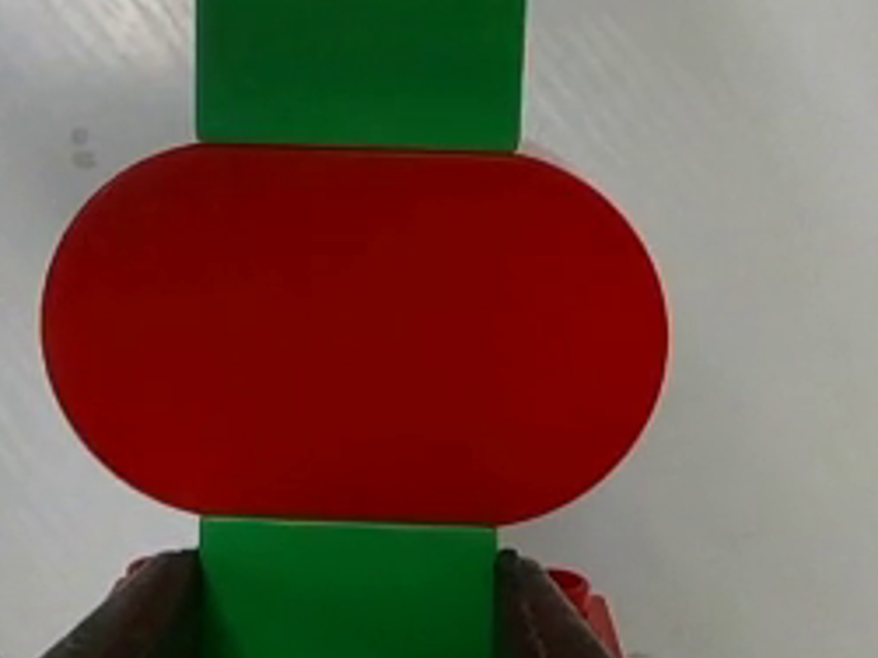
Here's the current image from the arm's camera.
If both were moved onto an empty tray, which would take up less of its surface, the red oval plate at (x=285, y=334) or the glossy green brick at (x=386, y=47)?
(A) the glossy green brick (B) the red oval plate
(A)

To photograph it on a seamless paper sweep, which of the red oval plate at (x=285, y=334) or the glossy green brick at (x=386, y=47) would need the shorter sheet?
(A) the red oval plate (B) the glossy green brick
(B)

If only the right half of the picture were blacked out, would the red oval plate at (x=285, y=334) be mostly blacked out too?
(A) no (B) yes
(A)

